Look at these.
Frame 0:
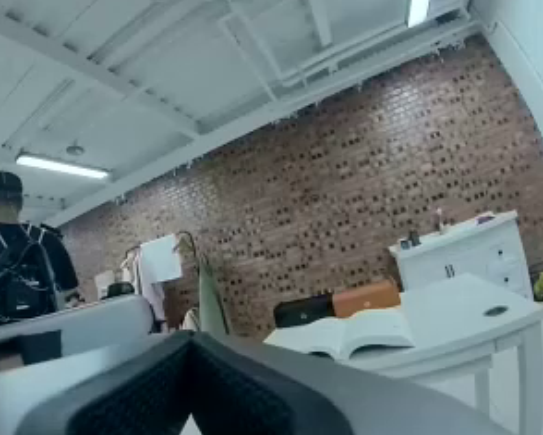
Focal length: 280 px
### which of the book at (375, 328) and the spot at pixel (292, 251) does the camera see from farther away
The spot at pixel (292, 251).

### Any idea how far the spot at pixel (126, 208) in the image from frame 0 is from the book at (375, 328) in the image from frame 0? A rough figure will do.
Around 3.8 m.

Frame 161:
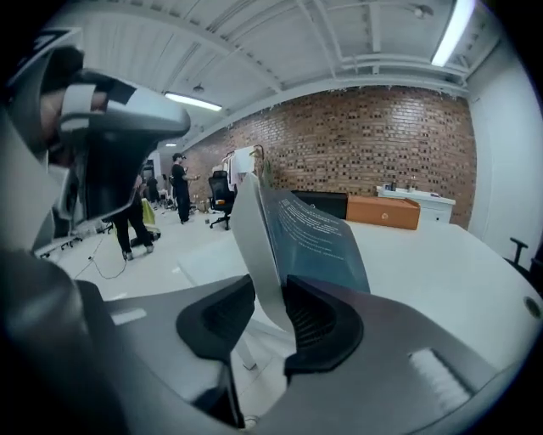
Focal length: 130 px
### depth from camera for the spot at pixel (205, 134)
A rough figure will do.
Around 3.6 m.

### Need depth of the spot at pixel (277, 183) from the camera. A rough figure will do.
Around 2.6 m.

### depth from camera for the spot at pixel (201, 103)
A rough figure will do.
Around 1.8 m.

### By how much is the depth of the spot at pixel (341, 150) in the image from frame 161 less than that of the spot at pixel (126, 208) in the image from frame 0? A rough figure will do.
1.9 m.

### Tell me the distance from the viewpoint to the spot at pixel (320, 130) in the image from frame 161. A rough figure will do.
Around 1.8 m.

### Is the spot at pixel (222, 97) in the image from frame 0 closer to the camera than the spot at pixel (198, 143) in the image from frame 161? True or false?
True.

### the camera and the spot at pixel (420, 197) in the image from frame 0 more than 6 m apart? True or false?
False.

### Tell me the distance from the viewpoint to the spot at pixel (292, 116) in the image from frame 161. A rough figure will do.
Around 2.0 m.

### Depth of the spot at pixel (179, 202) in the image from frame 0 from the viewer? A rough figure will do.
Around 3.4 m.

